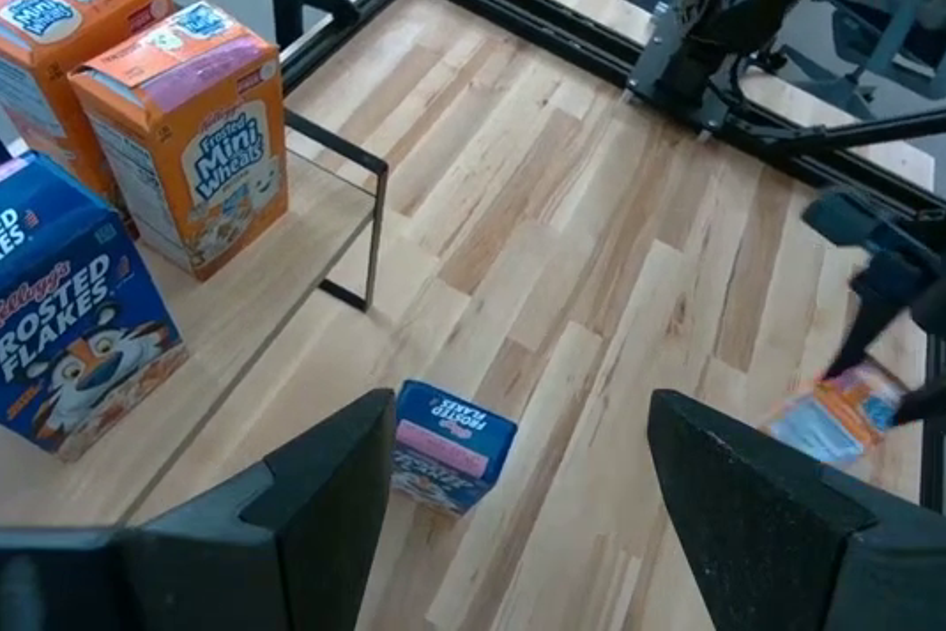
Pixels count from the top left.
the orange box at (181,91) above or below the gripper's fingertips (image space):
Above
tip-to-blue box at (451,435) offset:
Left 26 millimetres; down 120 millimetres; forward 188 millimetres
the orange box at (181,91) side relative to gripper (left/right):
Left
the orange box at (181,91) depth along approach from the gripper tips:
143 millimetres
